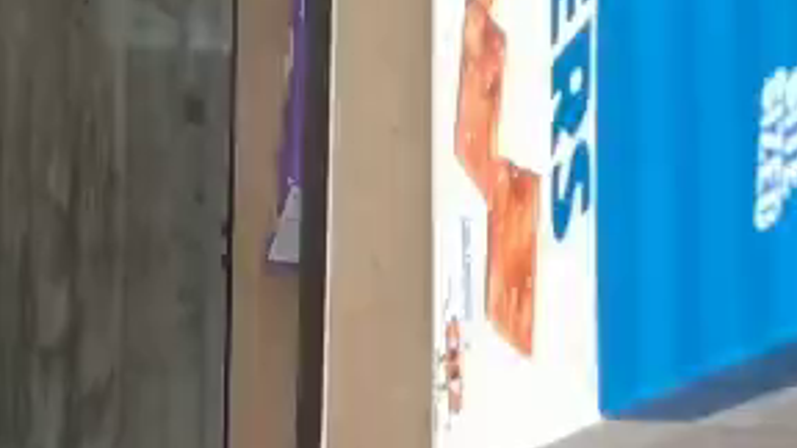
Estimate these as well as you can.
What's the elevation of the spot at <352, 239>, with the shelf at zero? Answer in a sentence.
Its height is 0 millimetres.

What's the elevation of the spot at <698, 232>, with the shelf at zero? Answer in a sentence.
Its height is 170 millimetres.

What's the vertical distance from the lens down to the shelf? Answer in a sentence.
The camera is at 324 millimetres.

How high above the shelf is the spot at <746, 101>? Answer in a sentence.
Its height is 183 millimetres.

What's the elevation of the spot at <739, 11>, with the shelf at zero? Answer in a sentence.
It's 179 millimetres up.

